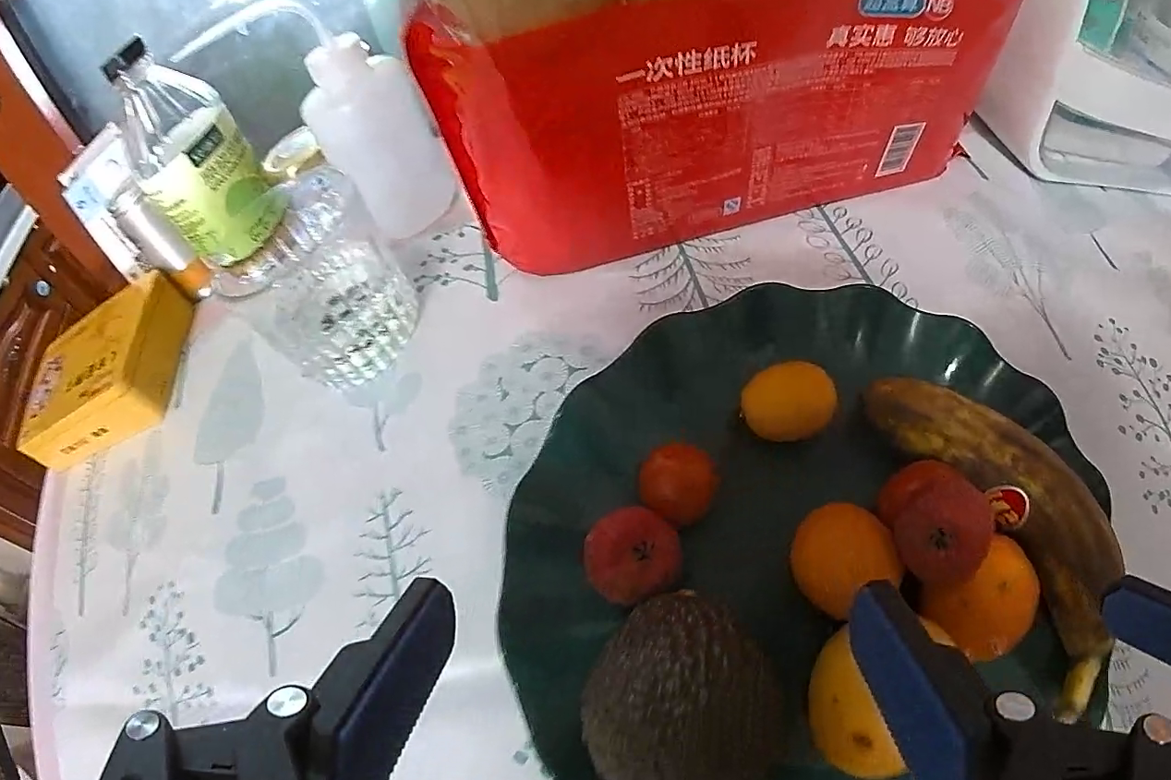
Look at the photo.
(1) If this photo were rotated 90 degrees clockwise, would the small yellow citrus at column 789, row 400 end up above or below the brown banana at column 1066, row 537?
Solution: Above
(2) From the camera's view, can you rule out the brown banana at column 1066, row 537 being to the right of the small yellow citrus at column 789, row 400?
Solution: No
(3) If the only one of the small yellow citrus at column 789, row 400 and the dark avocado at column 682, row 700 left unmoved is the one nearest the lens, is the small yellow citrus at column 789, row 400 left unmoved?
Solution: No
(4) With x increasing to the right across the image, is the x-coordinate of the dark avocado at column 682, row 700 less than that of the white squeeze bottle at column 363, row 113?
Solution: No
